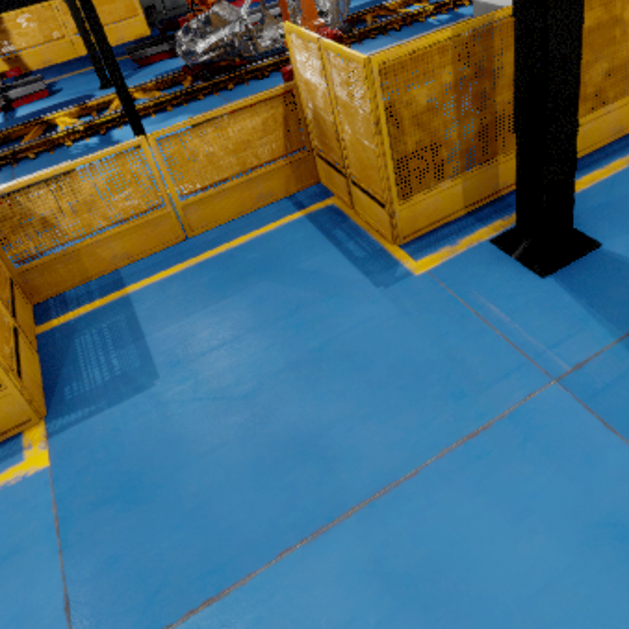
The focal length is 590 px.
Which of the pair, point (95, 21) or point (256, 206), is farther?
point (95, 21)

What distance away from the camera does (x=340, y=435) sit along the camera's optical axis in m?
5.14

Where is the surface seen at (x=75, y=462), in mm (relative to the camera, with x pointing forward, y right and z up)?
(5572, -2050, -1231)

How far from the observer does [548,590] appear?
3.95 metres

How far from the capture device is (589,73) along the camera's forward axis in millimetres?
6641

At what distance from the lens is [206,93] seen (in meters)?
11.7

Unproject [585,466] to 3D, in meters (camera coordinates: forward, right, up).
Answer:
(4.45, 2.00, -1.09)

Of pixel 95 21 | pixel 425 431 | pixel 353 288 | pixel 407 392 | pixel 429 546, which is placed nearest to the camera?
pixel 429 546

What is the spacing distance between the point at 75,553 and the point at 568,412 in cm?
395

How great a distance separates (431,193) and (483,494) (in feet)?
11.1

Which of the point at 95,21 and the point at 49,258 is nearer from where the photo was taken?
the point at 49,258

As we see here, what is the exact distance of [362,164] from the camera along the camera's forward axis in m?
6.60

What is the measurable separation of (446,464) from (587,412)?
1.21m

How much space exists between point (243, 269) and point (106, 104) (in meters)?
7.12

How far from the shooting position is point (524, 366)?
5.20 meters

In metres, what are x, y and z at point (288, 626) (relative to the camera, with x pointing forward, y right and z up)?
(4.20, -0.14, -1.96)

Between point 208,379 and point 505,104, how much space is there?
4372 millimetres

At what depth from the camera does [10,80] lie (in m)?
15.2

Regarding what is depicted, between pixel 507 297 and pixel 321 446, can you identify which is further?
pixel 507 297

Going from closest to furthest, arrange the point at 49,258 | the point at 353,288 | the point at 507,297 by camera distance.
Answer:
the point at 507,297 < the point at 353,288 < the point at 49,258

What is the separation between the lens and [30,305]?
7.45 m

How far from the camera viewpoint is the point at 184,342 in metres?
6.40

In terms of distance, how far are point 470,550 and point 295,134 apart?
5.41 meters
